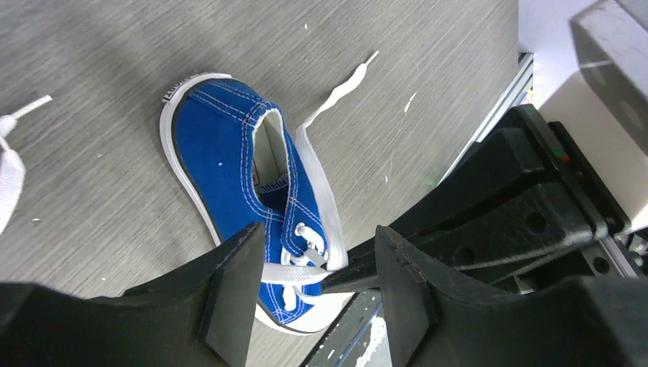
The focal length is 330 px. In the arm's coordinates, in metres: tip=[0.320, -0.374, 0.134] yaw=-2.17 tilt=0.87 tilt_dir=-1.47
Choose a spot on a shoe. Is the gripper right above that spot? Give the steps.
Shoe: pixel (248, 172)
Going straight down, the gripper lands at: (252, 191)
Error right in the image: about -0.003 m
Error up in the image: about 0.014 m
Image right, in the arm's axes = (cos(yaw), sin(yaw)) = (cos(-2.17), sin(-2.17)) = (-0.564, -0.826)
Image up, in the arm's axes = (-sin(yaw), cos(yaw)) = (0.826, -0.564)
Move = error right * image right + error up * image up = -0.003 * (-0.564, -0.826) + 0.014 * (0.826, -0.564) = (0.013, -0.005) m
New position = tip + move = (0.320, -0.374) + (0.013, -0.005) = (0.333, -0.379) m
Distance to move = sqrt(0.013^2 + (-0.005)^2) = 0.014 m
Lined up (within 0.02 m)? 0.014 < 0.02, so yes
